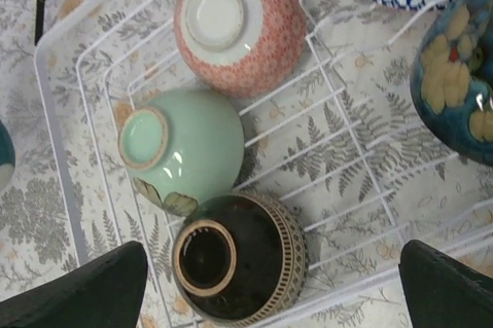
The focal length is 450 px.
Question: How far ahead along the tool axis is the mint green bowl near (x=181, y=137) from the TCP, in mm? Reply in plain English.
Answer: The mint green bowl near (x=181, y=137) lies ahead of the gripper tips, along the gripper axis, by 180 millimeters.

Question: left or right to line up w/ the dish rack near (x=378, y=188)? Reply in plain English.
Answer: To grasp the dish rack near (x=378, y=188), the jaws have to slide right.

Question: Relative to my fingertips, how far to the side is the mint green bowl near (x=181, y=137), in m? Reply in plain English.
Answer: The TCP must translate sideways to align with the mint green bowl near (x=181, y=137), by 0.073 meters to the left.

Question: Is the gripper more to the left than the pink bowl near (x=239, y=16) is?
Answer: No.

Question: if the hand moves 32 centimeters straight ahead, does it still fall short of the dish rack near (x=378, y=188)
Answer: No.

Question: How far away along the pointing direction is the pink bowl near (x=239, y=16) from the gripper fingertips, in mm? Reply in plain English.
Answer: The remaining forward travel before the fingers are even with the pink bowl near (x=239, y=16) is 231 millimeters.

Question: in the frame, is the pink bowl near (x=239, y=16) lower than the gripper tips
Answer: No.

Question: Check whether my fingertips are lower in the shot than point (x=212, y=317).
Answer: No.

